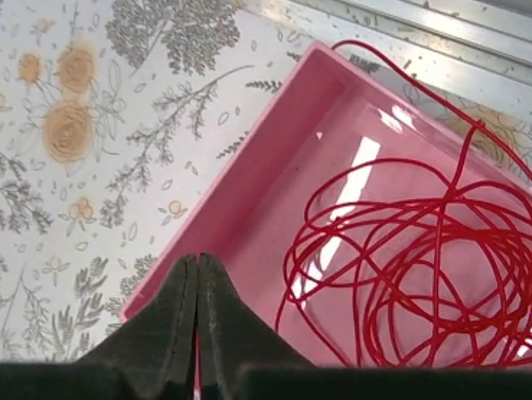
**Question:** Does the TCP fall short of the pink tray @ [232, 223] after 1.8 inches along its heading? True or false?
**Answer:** true

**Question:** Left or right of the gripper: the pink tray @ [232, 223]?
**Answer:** right

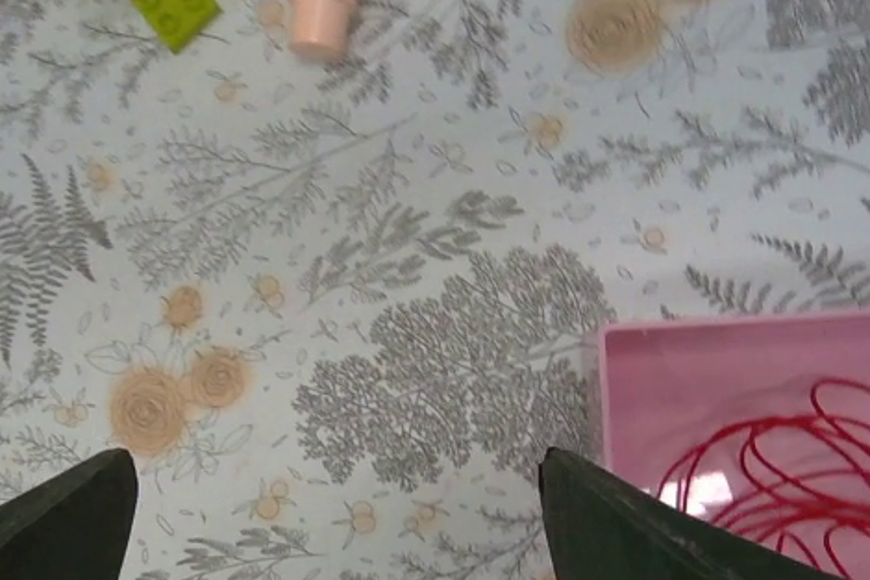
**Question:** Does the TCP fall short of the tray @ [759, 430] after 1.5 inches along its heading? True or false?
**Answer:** true

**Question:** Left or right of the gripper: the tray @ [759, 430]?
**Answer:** right

